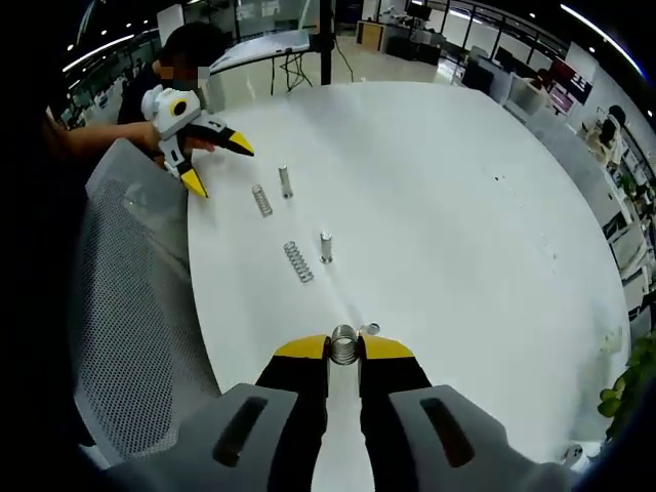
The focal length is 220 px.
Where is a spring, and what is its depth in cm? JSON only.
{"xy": [303, 272], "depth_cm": 25.6}
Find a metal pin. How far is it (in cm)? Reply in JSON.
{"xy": [288, 194], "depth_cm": 30.5}
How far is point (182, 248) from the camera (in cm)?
30.3
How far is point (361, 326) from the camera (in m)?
0.226
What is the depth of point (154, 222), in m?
0.250
